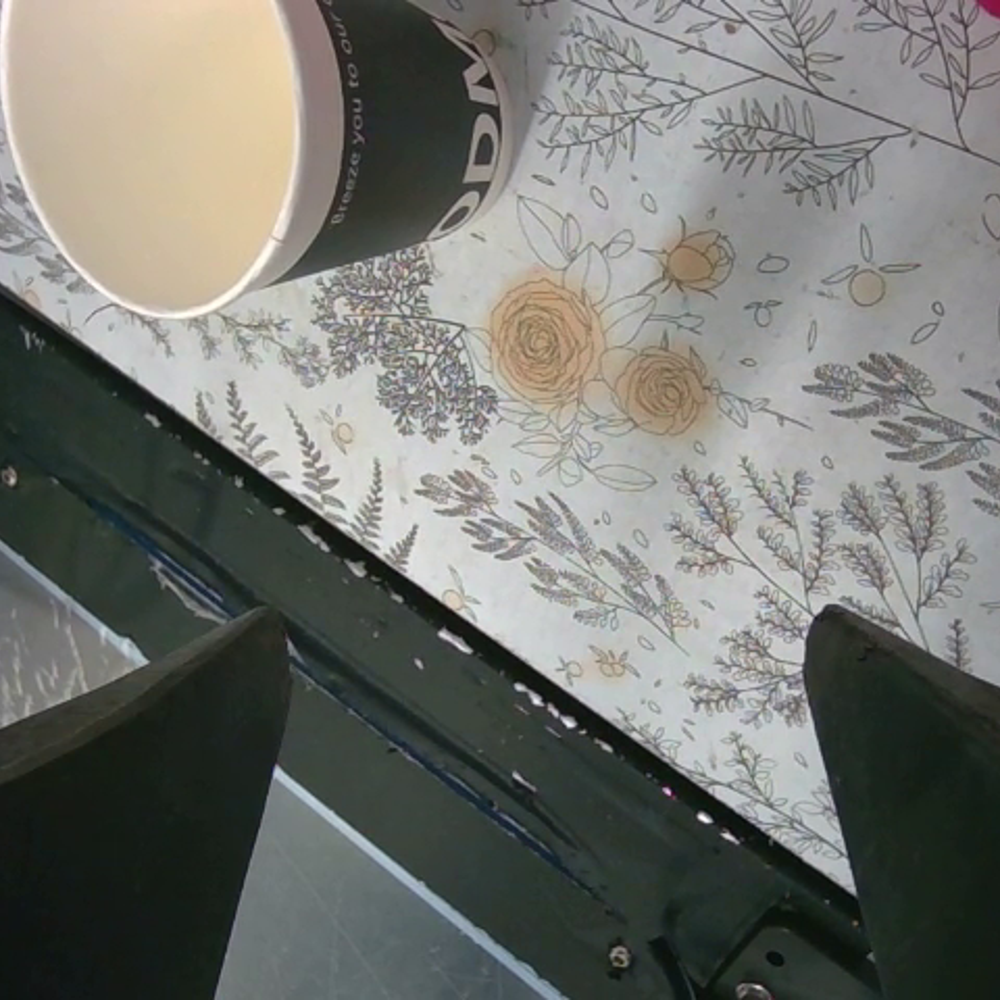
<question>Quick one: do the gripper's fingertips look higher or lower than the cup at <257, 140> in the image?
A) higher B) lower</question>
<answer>B) lower</answer>
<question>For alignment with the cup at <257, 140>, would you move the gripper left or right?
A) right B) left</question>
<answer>B) left</answer>
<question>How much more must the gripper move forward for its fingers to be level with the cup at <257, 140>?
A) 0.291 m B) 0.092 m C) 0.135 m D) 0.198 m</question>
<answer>B) 0.092 m</answer>
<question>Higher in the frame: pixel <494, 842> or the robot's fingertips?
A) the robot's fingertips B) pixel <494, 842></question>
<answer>A) the robot's fingertips</answer>
